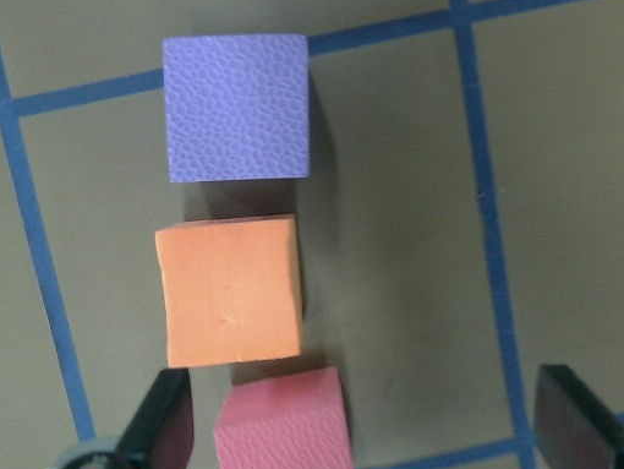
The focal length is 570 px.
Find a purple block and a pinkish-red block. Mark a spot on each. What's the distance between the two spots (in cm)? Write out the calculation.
Purple block: at (236, 88), depth ≈ 23.8 cm
Pinkish-red block: at (280, 431), depth ≈ 26.0 cm
Difference in the image plane ≈ 15.1 cm
Depth difference = 26.0 - 23.8 = 2.2 cm
Straight-line distance = √(difference in the image plane² + depth difference²) = √(15.1² + 2.2²) = 15.3 cm
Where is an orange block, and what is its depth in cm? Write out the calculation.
Location: (231, 289)
Opposite edges: (224, 220), (237, 361)
Apparent span = √((237 - 224)² + (361 - 220)²) = 142 px
Physical span ≈ 6.2 cm
Distance = focal length × physical span / apparent span = 570 × 6.2 / 142 = 24.9 cm
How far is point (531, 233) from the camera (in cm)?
31.1
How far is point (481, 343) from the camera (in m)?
0.32
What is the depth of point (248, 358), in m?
0.25
